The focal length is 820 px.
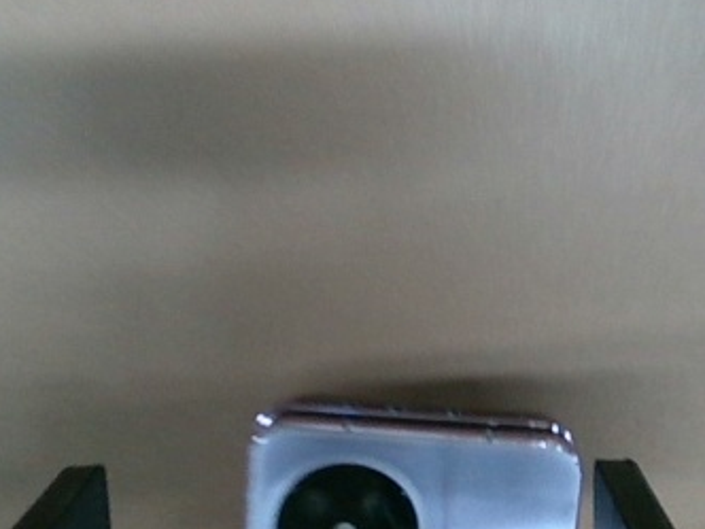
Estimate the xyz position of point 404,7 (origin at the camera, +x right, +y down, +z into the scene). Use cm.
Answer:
(1.1, -5.5, 17.2)

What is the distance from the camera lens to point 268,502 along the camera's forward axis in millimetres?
185

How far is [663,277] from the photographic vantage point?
0.18m

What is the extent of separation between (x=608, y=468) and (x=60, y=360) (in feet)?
0.41

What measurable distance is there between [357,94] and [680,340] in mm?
93

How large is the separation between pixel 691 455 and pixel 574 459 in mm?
36

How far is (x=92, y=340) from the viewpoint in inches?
7.72

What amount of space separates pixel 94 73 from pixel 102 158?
1.9 centimetres

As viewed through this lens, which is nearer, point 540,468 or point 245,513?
point 540,468

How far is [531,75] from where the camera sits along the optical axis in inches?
6.85

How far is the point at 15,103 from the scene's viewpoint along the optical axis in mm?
184

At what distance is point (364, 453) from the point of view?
180 millimetres

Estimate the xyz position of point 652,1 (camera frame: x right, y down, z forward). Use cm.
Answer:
(6.5, -5.7, 16.8)

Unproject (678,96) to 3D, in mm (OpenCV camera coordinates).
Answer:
(71, -37, 173)

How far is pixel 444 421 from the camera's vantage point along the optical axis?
7.28 inches

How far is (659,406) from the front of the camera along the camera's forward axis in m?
0.19

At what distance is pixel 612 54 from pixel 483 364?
76 millimetres

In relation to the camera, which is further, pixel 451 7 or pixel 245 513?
pixel 245 513

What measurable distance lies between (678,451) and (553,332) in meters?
0.04

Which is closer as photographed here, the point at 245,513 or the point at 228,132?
the point at 228,132

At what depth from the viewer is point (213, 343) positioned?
0.638 ft
